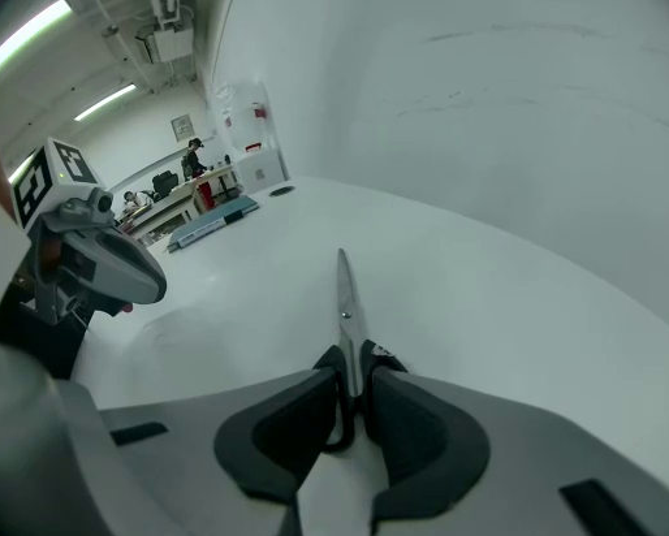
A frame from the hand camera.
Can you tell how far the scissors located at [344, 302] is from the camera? About 15.5 cm from the camera.
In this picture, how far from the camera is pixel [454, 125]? The camera is 31.8 cm from pixel [454, 125].
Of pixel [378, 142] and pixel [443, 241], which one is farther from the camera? My answer is pixel [378, 142].
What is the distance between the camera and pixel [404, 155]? Maybe 47.1 cm.
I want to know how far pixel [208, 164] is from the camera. Depth: 421.7 cm.
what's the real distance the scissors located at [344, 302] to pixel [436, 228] Somewhere around 15.0 cm.
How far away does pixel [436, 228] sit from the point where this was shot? Estimated at 21.5 cm.
